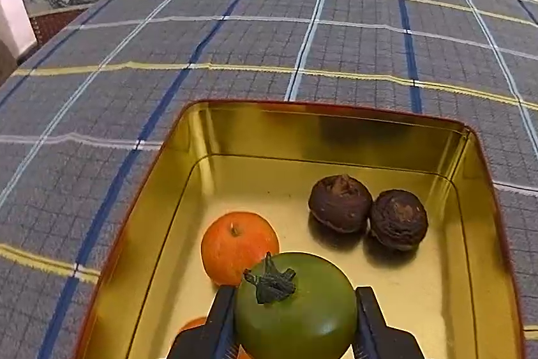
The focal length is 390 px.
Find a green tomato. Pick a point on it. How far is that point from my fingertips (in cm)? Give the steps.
Where the fingertips would meet: pixel (292, 295), depth ≈ 13.1 cm
Green tomato: pixel (297, 302), depth ≈ 9.7 cm
Ahead = object depth - fingertip depth = 9.7 - 13.1 = -3.4 cm
Right of the fingertips ≈ 0.1 cm
Down from the fingertips ≈ -0.7 cm
Distance = √(ahead² + right² + down²) = √((-3.4)² + 0.1² + (-0.7)²) = 3.5 cm
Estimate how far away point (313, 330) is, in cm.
9.4
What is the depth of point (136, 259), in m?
0.191
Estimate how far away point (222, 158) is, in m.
0.270
